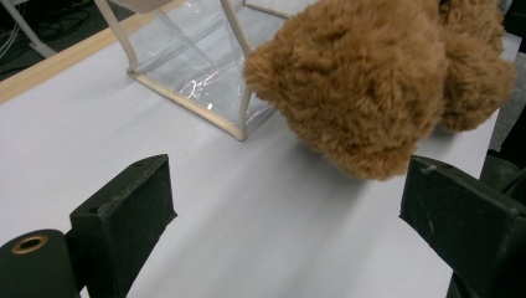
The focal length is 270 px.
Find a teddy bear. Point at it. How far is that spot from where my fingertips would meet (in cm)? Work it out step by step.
Where the fingertips would meet: at (287, 164), depth ≈ 11.2 cm
Teddy bear: at (374, 71), depth ≈ 16.8 cm
Forward = object depth − fingertip depth = 16.8 − 11.2 = 5.6 cm
Right of the fingertips ≈ 6.0 cm
Down from the fingertips ≈ -5.5 cm
Total distance = √(forward² + right² + down²) = √(5.6² + 6.0² + (-5.5)²) = 9.9 cm
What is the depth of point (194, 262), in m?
0.22
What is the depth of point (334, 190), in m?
0.26
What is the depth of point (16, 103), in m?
0.34
